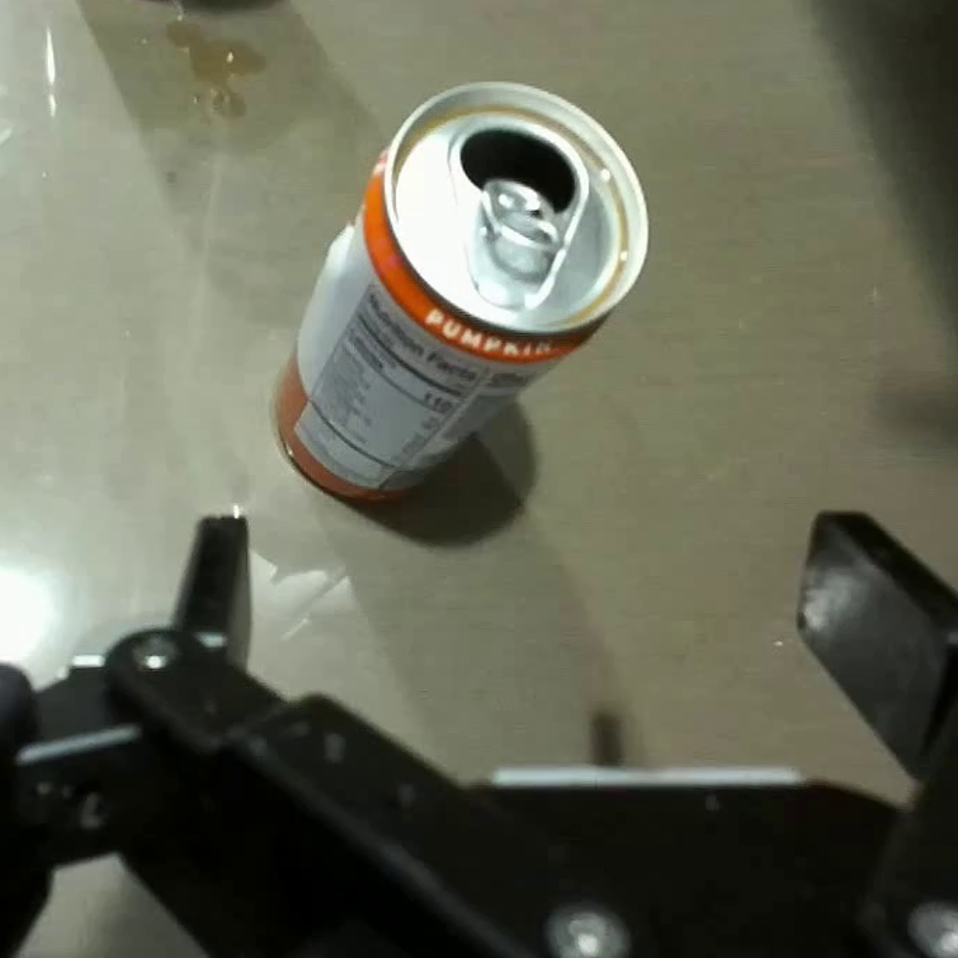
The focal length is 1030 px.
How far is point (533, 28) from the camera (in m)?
0.381
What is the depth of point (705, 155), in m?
0.380
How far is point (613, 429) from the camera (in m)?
0.340
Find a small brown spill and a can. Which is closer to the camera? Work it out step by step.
Small brown spill: at (225, 61), depth ≈ 34.9 cm
Can: at (481, 267), depth ≈ 19.9 cm
Depths: 19.9 < 34.9
Closer to the camera: can
